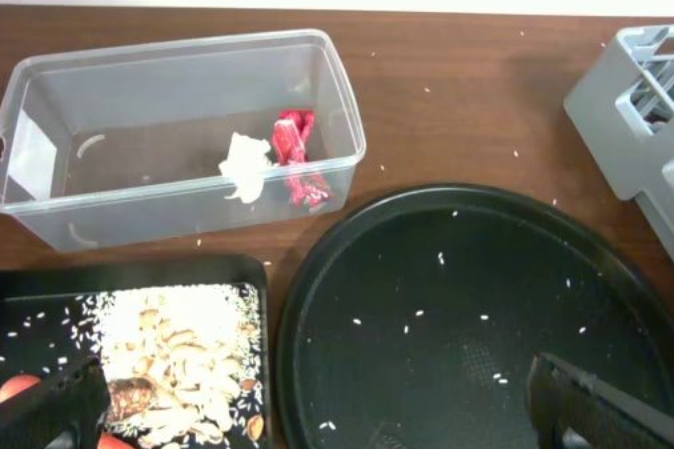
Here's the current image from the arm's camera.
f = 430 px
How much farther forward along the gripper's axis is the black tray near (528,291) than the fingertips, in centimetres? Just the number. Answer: 27.6
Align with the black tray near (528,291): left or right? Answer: right
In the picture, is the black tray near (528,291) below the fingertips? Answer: no
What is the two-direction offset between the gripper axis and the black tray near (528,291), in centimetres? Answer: right: 20.0 and down: 16.7
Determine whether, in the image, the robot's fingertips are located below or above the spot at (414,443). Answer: above
